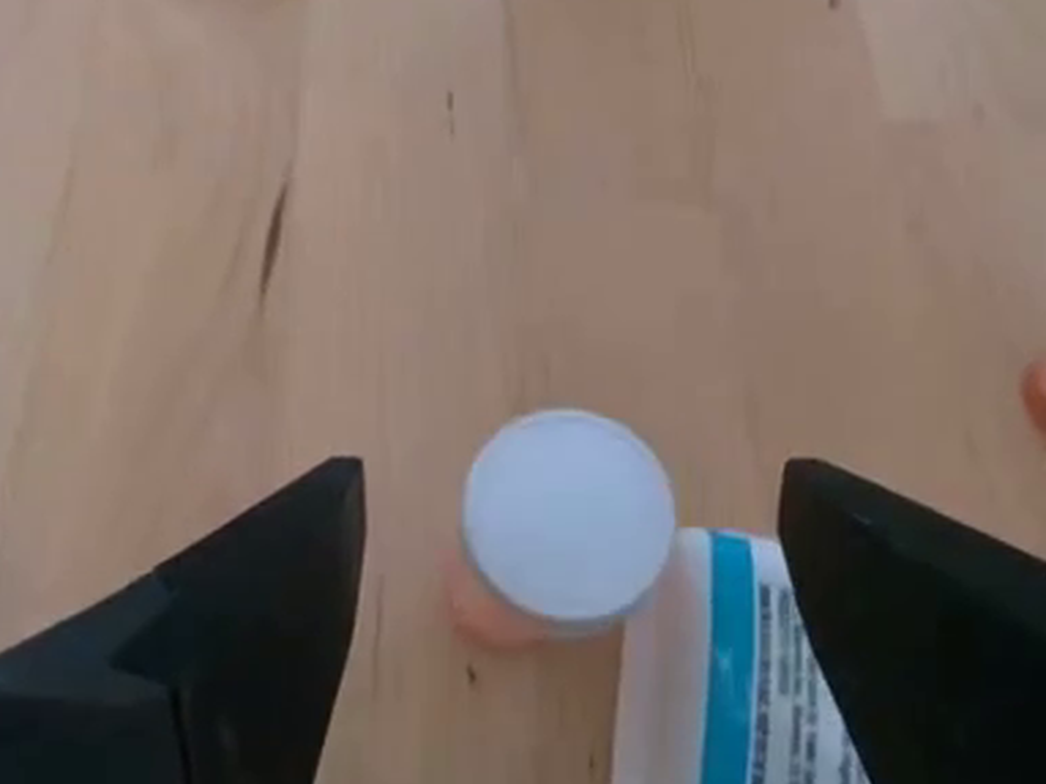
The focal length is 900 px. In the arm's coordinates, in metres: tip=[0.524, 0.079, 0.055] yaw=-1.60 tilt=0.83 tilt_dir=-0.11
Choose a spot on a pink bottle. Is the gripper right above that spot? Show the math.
Pink bottle: at (563, 525)
Spot straight below the gripper: (579, 515)
Gap right in the picture ≈ -0.002 m
Gap up in the picture ≈ -0.002 m
Picture right, in the arm's axes = (cos(yaw), sin(yaw)) = (cos(-1.60), sin(-1.60)) = (-0.029, -1.000)
Picture up, in the arm's axes = (-sin(yaw), cos(yaw)) = (1.000, -0.029)
Move = gap right × picture right + gap up × picture up = -0.002 × (-0.029, -1.000) + (-0.002) × (1.000, -0.029) = (-0.002, 0.002) m
New position = tip + move = (0.524, 0.079) + (-0.002, 0.002) = (0.522, 0.081) m
Length of the move = √((-0.002)² + 0.002²) = 0.003 m
Lined up (within 0.02 m)? 0.003 < 0.02, so yes
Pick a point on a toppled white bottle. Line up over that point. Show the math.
Toppled white bottle: at (741, 706)
Spot straight below the gripper: (579, 515)
Gap right in the picture ≈ 0.026 m
Gap up in the picture ≈ -0.020 m
Picture right, in the arm's axes = (cos(yaw), sin(yaw)) = (cos(-1.60), sin(-1.60)) = (-0.029, -1.000)
Picture up, in the arm's axes = (-sin(yaw), cos(yaw)) = (1.000, -0.029)
Move = gap right × picture right + gap up × picture up = 0.026 × (-0.029, -1.000) + (-0.020) × (1.000, -0.029) = (-0.021, -0.025) m
New position = tip + move = (0.524, 0.079) + (-0.021, -0.025) = (0.503, 0.054) m
Length of the move = √((-0.021)² + (-0.025)²) = 0.033 m
Already lined up (within 0.02 m)? 0.033 ≥ 0.02, so no
